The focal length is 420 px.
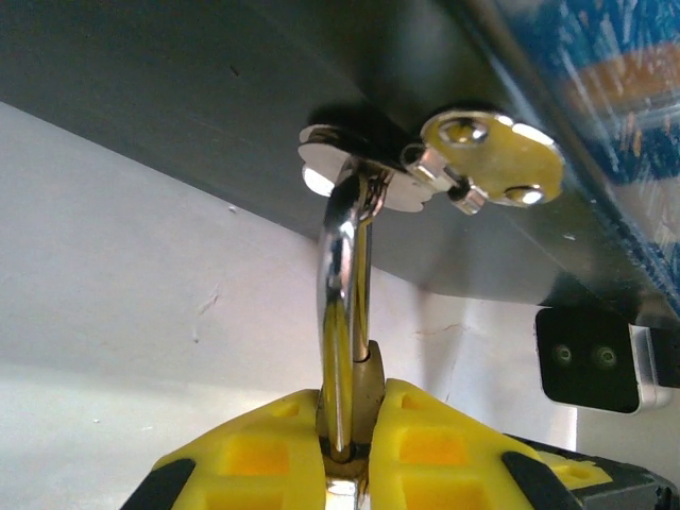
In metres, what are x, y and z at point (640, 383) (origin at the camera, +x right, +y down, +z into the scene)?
(0.110, 0.047, 0.152)

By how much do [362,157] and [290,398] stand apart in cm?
5.1

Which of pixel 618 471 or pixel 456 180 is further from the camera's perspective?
pixel 618 471

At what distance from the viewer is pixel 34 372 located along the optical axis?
8.8 centimetres

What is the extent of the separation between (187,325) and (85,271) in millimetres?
28

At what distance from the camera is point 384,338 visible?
6.49 inches

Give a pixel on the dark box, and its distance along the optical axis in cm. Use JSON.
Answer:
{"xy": [160, 64], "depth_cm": 5.4}

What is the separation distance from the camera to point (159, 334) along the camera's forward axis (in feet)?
0.347

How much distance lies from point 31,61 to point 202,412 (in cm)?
9.0

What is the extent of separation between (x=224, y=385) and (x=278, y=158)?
73 millimetres

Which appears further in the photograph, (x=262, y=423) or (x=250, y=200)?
(x=250, y=200)

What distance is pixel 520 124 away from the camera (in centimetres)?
4.8

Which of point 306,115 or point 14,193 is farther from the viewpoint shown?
point 14,193

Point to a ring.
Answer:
(343, 177)

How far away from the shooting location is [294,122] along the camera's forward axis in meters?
0.061

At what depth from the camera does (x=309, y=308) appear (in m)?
0.138

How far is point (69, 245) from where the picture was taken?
91mm

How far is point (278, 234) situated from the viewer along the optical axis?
0.128 m

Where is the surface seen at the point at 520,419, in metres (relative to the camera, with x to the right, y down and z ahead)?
(0.113, 0.103, 0.260)
